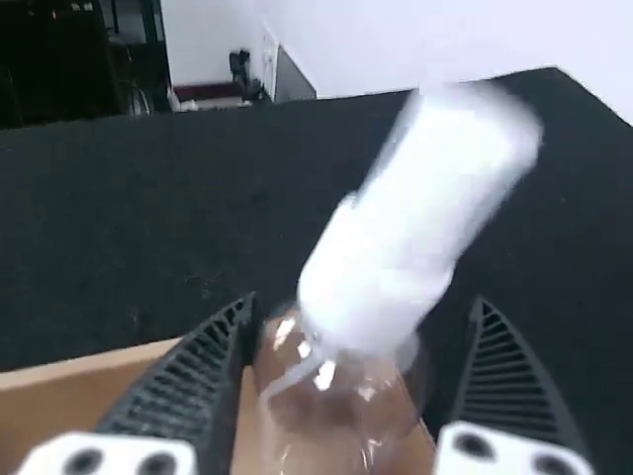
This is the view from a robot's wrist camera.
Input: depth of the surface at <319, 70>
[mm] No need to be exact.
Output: 1035 mm
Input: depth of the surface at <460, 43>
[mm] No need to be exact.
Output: 558 mm
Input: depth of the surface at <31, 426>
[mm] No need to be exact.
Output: 146 mm
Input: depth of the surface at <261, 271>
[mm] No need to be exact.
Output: 230 mm
